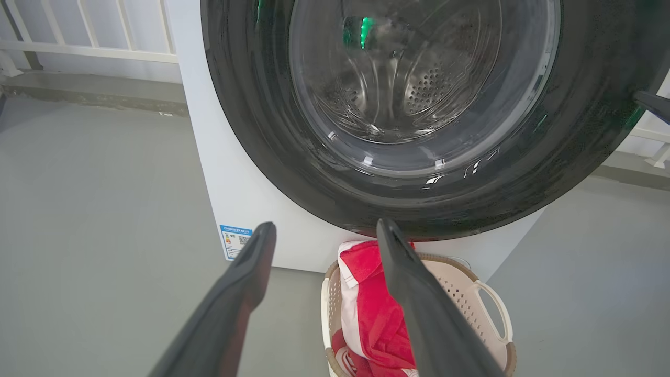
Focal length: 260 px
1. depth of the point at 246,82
Approx. 0.300 meters.
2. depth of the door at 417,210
Approx. 0.381 meters.
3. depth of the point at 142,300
Approx. 0.488 meters.
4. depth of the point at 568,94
Approx. 0.272 meters.
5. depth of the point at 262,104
Approx. 0.317 meters.
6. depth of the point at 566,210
Approx. 0.886 meters.
